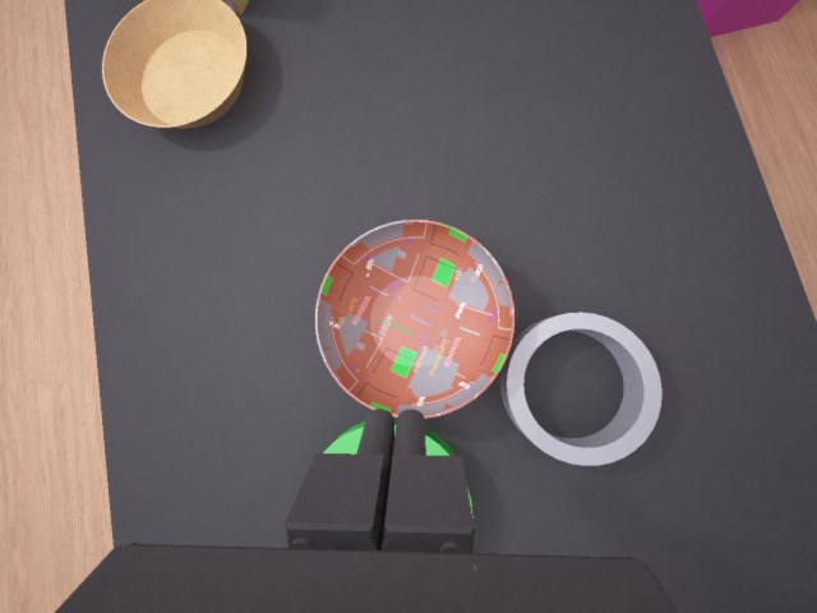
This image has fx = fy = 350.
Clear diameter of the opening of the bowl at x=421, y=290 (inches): 4.9
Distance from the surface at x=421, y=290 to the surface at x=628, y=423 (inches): 6.5
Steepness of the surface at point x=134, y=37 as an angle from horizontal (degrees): 57
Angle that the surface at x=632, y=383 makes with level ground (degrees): 90
